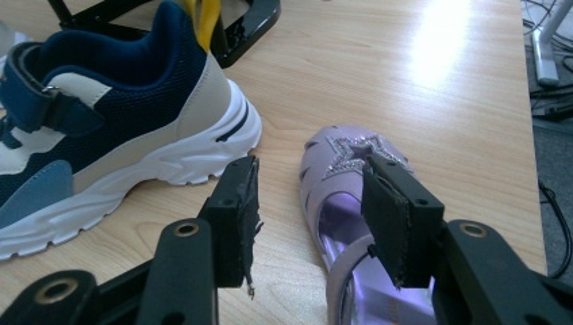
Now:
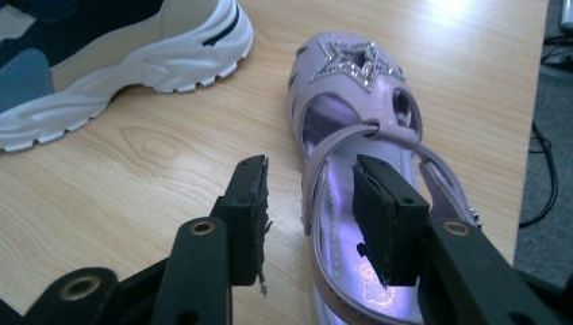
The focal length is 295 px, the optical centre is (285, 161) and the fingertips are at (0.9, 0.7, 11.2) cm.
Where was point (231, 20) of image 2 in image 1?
[242, 117]
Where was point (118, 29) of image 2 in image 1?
[139, 136]
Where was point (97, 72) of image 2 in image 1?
[115, 173]
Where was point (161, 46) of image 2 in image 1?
[177, 146]
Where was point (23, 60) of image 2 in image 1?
[49, 170]
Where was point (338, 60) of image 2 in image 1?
[348, 157]
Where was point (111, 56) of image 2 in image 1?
[130, 158]
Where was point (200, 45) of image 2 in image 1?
[213, 141]
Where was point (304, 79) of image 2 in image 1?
[316, 175]
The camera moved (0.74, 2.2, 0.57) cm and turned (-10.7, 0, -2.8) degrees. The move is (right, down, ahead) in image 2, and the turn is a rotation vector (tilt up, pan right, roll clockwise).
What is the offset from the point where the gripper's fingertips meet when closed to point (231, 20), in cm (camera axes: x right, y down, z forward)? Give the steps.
Same point in image 1: (242, 117)
Lens distortion: small
Without the rotation = (242, 117) rotated by (10.7, 0, 2.8) degrees = (244, 56)
Shift in y = 56 − 20 = 36 px
Pixels from centre = 56 − 161 = -105 px
Depth = (focal length × move down − pixels from centre × move ahead) / shift = (295 × 2.2 − (-105) × 0.57) / 36 = (649 − (-59.85)) / 36 = 708.85 / 36 = 19.7 cm
Right of the camera = (x − centre x) × depth / focal length = (231 − 285) × 19.7 / 295 = -3.6 cm
Down from the camera = (y − centre y) × depth / focal length = (20 − 161) × 19.7 / 295 = -9.4 cm
Offset = (right, down, depth) − fingertips = (-3.6, -9.4, 19.7) − (0.9, 0.7, 11.2) = (-4.5, -10.1, 8.5) cm
Would the fingertips close on that exact spot? no
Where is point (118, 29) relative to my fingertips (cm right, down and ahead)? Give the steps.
Same point in image 1: (139, 136)
Lens distortion: small
Without the rotation = (139, 136) rotated by (10.7, 0, 2.8) degrees = (136, 71)
Shift in y = 71 − 29 = 42 px
Pixels from centre = 71 − 161 = -90 px
Depth = (focal length × move down − pixels from centre × move ahead) / shift = (295 × 2.2 − (-90) × 0.57) / 42 = (649 − (-51.3)) / 42 = 700.3 / 42 = 16.7 cm
Right of the camera ≈ -9.6 cm
Down from the camera ≈ -7.6 cm
Offset = (right, down, depth) − fingertips = (-9.6, -7.6, 16.7) − (0.9, 0.7, 11.2) = (-10.5, -8.3, 5.5) cm
Would the fingertips close on that exact spot? no
